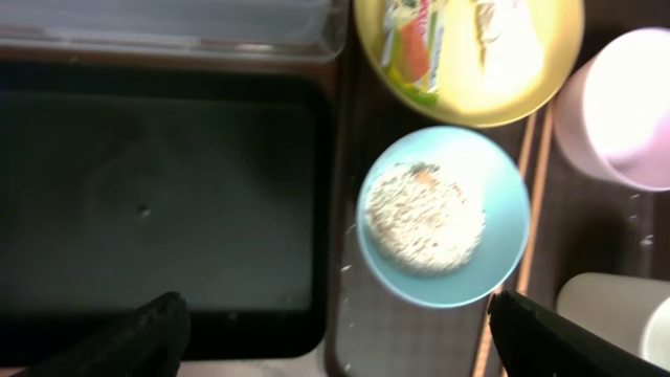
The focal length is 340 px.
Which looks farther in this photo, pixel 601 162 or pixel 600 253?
pixel 600 253

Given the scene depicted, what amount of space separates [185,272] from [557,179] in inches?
12.20

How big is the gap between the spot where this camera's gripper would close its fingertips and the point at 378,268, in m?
0.15

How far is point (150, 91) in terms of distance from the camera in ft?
0.81

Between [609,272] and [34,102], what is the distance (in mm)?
475

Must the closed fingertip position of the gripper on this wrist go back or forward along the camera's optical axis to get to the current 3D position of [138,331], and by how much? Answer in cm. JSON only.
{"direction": "back", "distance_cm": 2.3}

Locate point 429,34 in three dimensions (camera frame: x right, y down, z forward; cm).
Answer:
(7.1, -12.0, 26.2)

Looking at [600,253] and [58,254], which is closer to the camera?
[58,254]

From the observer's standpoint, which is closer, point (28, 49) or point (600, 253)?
point (28, 49)

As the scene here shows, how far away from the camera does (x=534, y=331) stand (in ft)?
0.25

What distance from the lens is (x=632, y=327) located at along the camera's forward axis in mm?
210

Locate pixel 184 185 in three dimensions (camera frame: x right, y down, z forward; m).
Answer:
(-0.113, -0.002, 0.251)

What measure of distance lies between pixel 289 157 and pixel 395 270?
11.8 centimetres

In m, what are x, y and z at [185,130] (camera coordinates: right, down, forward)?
(-0.113, -0.044, 0.252)

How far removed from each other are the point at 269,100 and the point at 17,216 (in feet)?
0.64

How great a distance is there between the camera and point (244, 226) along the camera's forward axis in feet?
0.84

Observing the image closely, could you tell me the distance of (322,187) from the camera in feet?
0.85

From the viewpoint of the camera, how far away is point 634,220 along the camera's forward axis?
295 mm

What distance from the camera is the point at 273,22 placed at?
0.26 metres

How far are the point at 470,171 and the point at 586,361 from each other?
21.3 centimetres

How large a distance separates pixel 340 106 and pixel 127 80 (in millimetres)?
155

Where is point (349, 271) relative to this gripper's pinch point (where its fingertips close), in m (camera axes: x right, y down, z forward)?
(0.010, 0.030, 0.169)

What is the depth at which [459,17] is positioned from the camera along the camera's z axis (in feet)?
0.91

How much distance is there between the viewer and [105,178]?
0.24 m

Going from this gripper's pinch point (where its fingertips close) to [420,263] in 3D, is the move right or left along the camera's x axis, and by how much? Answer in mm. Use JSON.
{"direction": "right", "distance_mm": 66}
